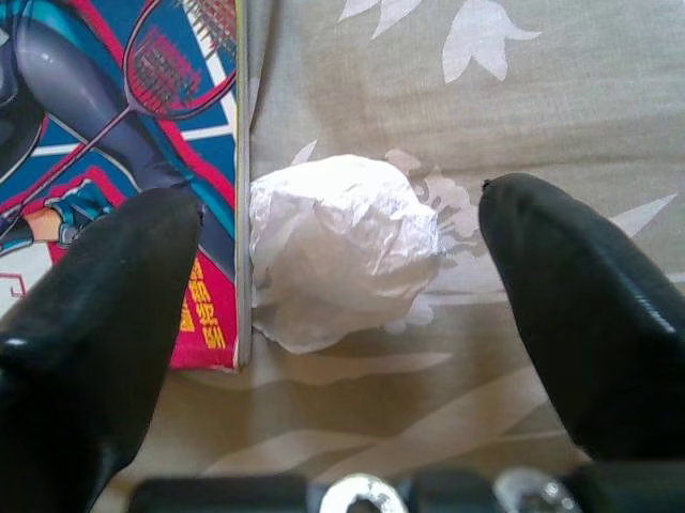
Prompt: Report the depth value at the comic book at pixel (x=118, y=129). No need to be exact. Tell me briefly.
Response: The camera is 0.13 m from the comic book at pixel (x=118, y=129).

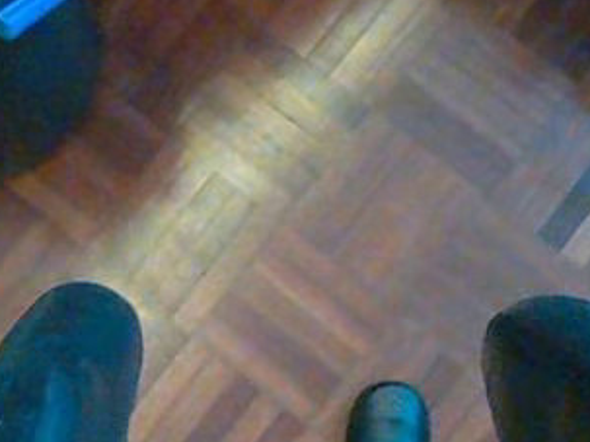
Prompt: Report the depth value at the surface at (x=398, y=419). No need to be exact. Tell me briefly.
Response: The camera is 0.64 m from the surface at (x=398, y=419).

